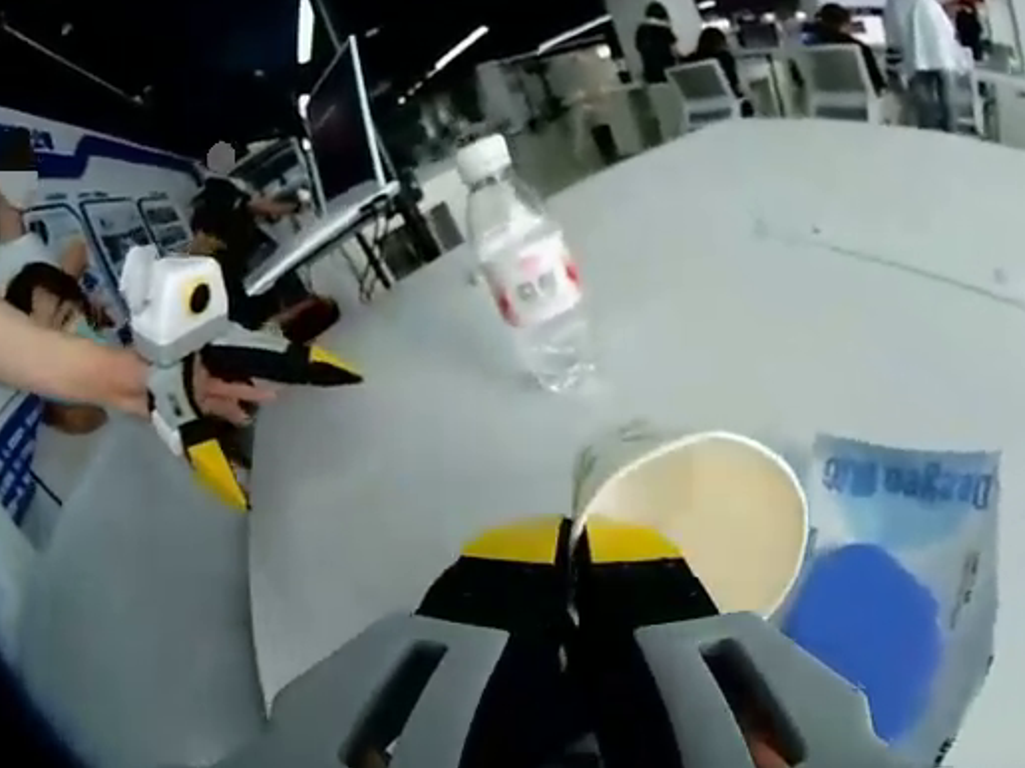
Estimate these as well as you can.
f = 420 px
If the bottle near (514, 237) were moved to the other side of the paper cup, which way would it travel in the picture, left or right?
Right

With only rightward moves allowed in the camera's view, which of the paper cup or the white cap near (484, 158) should be moved to close the gap between them?
The white cap

Assuming the paper cup and the bottle near (514, 237) were identical in real size, which would cover more pixels, the paper cup or the bottle near (514, 237)?
The paper cup

If the photo were flipped upside down, which of the paper cup or the white cap near (484, 158) would end up nearer the top edge?
The paper cup

